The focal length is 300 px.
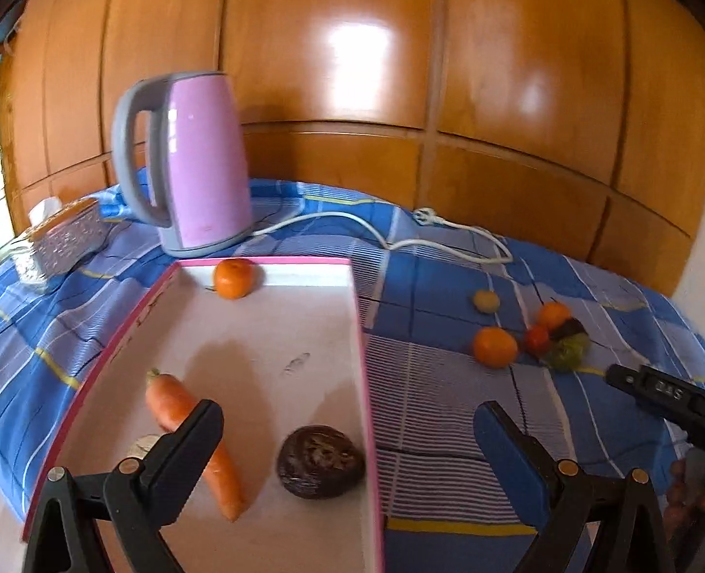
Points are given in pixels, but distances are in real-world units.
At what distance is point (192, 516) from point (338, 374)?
0.136 meters

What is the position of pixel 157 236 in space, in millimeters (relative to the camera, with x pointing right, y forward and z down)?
(-318, 412, -89)

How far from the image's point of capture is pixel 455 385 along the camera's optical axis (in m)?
0.209

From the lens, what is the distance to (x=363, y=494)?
127 mm

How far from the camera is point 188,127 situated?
27.6cm

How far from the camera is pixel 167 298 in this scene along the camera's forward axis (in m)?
0.252

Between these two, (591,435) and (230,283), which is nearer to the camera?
(591,435)

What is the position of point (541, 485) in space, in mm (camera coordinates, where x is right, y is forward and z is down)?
(49, 53, 49)

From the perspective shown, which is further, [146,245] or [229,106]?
[146,245]

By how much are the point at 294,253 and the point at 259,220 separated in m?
0.144

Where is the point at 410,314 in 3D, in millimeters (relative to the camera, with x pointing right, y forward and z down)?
(55, 283, 26)

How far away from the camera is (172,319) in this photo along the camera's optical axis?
0.240 metres

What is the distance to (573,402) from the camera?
0.194 metres

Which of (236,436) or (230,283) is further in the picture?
(230,283)

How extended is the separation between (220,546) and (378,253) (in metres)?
0.318

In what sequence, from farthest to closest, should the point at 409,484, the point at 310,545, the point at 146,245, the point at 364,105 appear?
the point at 364,105
the point at 146,245
the point at 409,484
the point at 310,545

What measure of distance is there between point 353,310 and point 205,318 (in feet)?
0.443

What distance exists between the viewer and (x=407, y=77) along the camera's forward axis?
401 mm

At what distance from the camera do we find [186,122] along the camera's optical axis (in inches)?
10.70

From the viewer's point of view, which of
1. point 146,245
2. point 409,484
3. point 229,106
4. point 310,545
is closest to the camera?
point 310,545

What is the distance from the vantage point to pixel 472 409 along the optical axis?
0.190m

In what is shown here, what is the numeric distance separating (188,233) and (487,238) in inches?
17.24

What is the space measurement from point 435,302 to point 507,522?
8.74 inches
